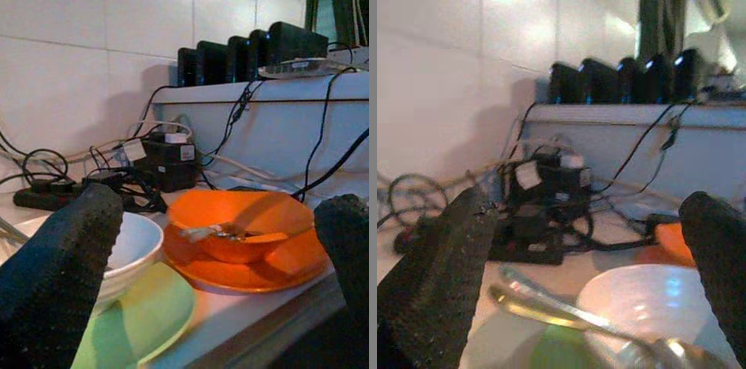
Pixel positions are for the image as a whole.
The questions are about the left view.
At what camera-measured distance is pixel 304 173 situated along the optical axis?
503 millimetres

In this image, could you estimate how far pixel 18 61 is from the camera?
65.6cm

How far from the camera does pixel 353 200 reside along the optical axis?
0.299 ft

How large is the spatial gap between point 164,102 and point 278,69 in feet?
1.297

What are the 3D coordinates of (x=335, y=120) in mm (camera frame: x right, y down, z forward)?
(224, -95, 448)

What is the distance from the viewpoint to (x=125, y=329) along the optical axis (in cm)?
25.6

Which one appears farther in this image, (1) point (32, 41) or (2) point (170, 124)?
(2) point (170, 124)

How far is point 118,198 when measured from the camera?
100mm

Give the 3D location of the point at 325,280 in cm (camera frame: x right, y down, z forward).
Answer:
(15.5, 10.5, 33.4)

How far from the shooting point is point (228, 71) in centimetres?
69.1

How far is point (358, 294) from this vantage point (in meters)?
0.080

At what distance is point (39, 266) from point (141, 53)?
83.9 cm

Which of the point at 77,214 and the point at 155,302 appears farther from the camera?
the point at 155,302

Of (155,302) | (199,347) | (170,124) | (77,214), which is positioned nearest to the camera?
(77,214)

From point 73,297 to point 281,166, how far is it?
518 millimetres

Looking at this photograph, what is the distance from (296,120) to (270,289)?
308 millimetres

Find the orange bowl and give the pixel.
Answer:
(237, 230)

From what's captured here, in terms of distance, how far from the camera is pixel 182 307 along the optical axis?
0.902ft
